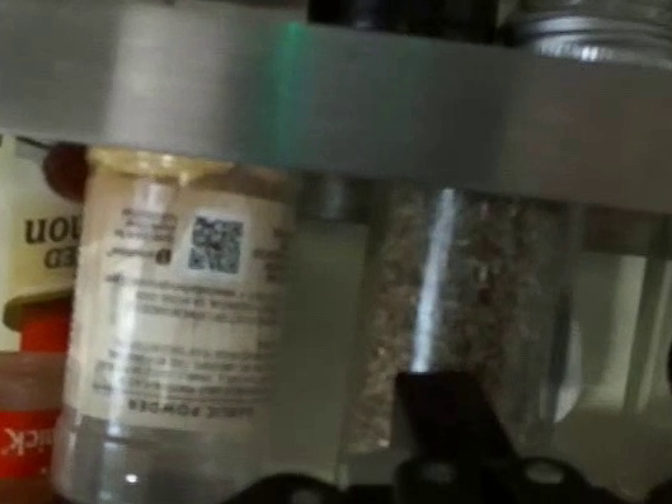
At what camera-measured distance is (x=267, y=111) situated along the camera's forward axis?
0.525ft

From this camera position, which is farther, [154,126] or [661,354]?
[661,354]

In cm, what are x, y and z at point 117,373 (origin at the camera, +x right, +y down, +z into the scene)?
(-4.1, 2.3, 17.2)

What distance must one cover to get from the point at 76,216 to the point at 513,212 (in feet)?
0.293

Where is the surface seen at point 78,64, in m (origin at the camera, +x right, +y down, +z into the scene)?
(-0.043, -0.031, 0.156)

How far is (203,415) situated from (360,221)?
0.088 m

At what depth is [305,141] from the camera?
0.161m

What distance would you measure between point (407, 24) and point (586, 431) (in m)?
0.113

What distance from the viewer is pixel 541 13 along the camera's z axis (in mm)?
213

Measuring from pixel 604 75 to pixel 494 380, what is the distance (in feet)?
0.185

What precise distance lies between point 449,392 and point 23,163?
97 millimetres

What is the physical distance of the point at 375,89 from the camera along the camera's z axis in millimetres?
162

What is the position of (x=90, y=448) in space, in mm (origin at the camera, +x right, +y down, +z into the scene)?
(-47, 38, 173)

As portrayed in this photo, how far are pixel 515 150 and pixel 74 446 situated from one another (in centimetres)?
9.8

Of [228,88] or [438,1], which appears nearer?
[228,88]

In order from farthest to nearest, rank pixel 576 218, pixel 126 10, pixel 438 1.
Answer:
1. pixel 438 1
2. pixel 576 218
3. pixel 126 10

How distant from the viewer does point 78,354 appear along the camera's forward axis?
177 millimetres

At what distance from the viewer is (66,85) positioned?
15.5cm

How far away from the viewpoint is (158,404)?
0.171m

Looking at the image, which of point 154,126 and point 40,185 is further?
point 40,185

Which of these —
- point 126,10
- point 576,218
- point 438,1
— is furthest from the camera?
point 438,1

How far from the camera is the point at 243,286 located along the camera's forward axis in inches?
6.95

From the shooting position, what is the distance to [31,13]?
15.4 centimetres
